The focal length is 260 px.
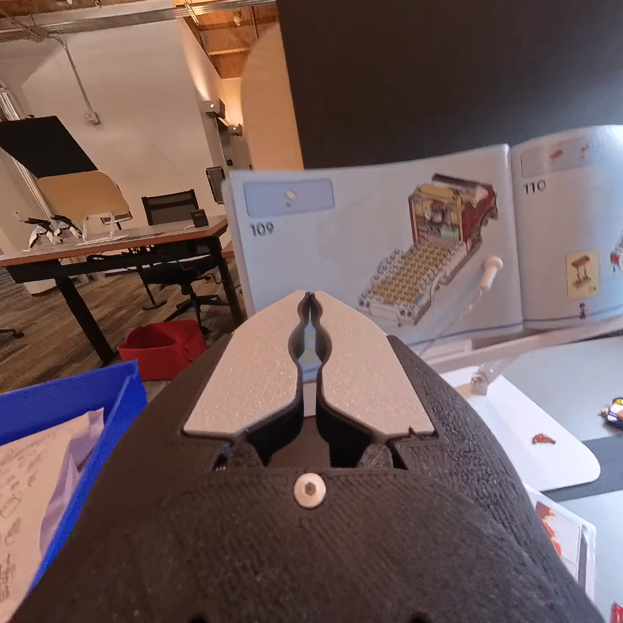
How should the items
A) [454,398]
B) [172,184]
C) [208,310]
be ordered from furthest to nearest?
1. [172,184]
2. [208,310]
3. [454,398]

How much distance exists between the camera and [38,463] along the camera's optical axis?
0.251 m

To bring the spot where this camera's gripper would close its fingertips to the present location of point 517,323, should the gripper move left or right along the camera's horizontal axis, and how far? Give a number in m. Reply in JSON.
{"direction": "right", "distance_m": 0.145}

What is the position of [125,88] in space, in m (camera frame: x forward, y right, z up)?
(3.318, -2.358, 2.827)

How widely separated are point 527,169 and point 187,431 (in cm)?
23.7

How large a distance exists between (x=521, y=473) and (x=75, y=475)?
1.408 feet

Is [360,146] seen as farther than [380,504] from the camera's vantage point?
Yes

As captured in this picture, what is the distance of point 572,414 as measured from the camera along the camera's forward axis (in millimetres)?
305

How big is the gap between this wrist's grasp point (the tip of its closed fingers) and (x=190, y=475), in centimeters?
10.2

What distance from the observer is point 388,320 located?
17.6cm

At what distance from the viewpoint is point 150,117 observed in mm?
3457

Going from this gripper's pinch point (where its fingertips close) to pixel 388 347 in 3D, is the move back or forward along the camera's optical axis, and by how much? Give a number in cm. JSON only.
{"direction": "back", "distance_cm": 5.3}

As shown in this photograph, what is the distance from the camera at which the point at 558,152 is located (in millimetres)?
167

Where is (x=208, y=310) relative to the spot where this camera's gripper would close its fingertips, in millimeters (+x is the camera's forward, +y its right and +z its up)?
(2400, -999, -1)

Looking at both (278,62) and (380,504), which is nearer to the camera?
(380,504)

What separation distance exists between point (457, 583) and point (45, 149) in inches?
72.15

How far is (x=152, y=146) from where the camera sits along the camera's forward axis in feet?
11.770

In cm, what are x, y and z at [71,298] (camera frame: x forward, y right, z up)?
(172.0, -158.1, 8.4)

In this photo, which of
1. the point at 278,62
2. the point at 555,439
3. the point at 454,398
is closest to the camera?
the point at 454,398

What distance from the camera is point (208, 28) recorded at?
4.377 meters

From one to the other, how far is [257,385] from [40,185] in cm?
193.2

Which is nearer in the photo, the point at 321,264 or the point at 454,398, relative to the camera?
the point at 454,398

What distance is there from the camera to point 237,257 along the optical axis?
0.147 m

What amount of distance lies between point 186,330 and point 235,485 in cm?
192.9

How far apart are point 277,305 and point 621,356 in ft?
1.753

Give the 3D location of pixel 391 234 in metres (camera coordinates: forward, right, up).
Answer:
(0.169, 0.052, 0.050)

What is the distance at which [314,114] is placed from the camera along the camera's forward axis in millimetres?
157
